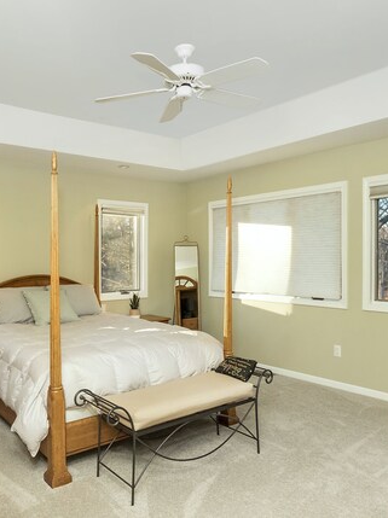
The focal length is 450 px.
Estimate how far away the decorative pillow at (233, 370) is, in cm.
325.4
